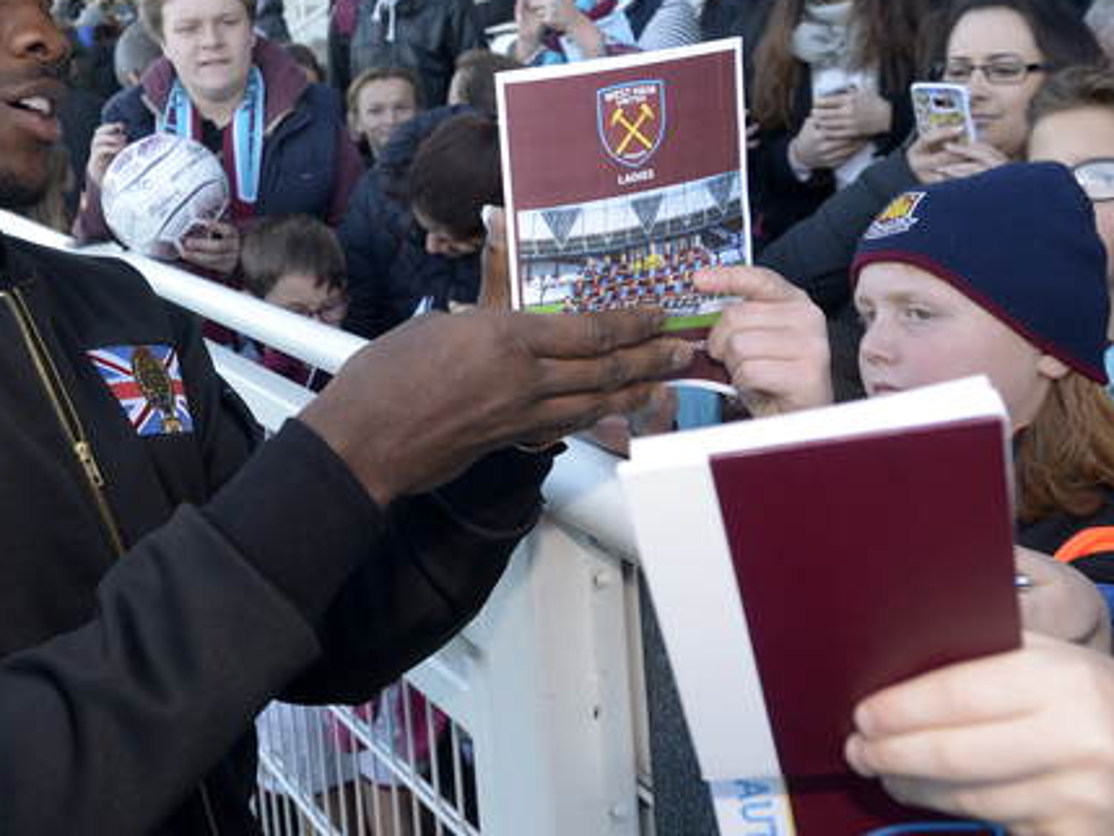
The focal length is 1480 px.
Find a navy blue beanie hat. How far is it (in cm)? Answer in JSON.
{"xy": [1008, 255], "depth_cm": 112.2}
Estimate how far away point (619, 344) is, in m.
0.959
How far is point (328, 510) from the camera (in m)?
0.858
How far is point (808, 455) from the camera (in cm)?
59.9
